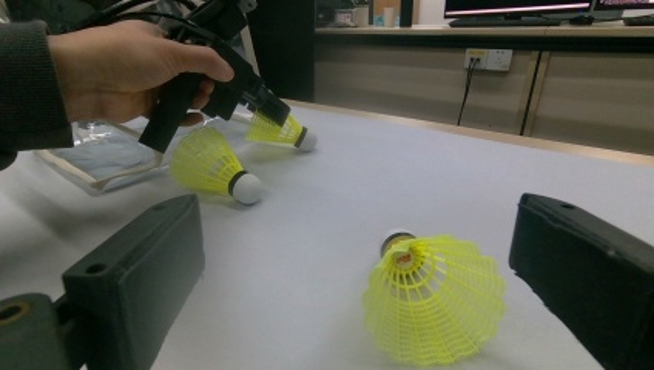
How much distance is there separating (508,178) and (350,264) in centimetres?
20.0

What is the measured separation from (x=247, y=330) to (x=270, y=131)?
0.251 m

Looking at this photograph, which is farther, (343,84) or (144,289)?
(343,84)

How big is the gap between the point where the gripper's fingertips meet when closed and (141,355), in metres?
0.070

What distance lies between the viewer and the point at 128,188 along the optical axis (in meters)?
0.335

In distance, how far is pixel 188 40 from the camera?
271 mm

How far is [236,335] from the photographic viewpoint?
0.177 meters

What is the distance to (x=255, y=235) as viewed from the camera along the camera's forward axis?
0.842ft

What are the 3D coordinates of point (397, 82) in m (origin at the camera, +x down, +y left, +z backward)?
(-0.490, -0.339, -1.589)

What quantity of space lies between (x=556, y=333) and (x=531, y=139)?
36.7 centimetres

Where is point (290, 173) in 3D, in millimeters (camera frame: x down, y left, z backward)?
(-13, 37, -354)

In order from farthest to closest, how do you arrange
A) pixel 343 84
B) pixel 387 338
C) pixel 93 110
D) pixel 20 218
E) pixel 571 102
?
pixel 343 84 > pixel 571 102 > pixel 20 218 > pixel 93 110 > pixel 387 338

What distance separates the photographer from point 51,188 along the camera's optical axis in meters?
0.341

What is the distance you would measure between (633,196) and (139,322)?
0.373 meters

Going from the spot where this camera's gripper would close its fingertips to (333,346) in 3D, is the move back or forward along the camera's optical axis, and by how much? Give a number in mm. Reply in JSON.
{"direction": "forward", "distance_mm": 56}

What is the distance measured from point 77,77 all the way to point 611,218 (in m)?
0.406

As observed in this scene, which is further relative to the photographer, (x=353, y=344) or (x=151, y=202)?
(x=151, y=202)

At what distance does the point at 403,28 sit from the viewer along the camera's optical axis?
1.505m

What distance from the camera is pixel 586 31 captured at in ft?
3.568

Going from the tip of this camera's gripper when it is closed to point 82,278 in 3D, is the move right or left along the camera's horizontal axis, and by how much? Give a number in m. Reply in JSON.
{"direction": "left", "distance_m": 0.050}

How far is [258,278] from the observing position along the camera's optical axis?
0.214 meters

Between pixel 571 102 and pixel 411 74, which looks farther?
pixel 411 74

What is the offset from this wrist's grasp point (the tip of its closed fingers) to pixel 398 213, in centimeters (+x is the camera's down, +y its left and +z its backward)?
(1.5, -5.1, -16.5)

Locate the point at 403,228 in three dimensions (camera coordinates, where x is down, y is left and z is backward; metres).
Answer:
(0.033, -0.060, -0.258)

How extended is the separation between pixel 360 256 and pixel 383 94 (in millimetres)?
1533

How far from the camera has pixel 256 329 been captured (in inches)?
7.08

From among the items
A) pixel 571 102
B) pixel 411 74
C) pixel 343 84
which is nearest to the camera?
pixel 571 102
